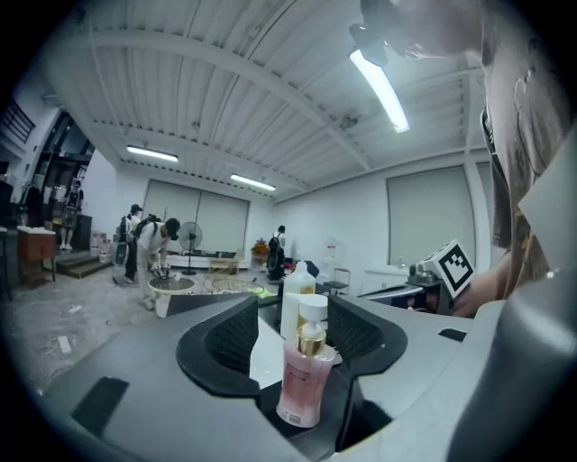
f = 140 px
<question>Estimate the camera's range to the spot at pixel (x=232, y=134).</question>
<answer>2.16m</answer>
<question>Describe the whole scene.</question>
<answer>In the foreground, a pink bottle and white bottles stand between the dark jaws of a grey gripper, and a person at the right is near a black-and-white square marker. Behind them is a large white room with a ribbed ceiling, bright strip lights and covered windows. Several people, a standing fan and assorted furniture are further back.</answer>
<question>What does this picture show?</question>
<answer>A wide-angle view from a gripper with bottles between its black jaws, in a white room where several people are in the background.</answer>
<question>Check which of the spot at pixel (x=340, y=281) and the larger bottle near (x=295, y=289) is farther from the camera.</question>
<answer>The spot at pixel (x=340, y=281)</answer>
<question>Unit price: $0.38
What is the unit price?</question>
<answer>$0.38</answer>
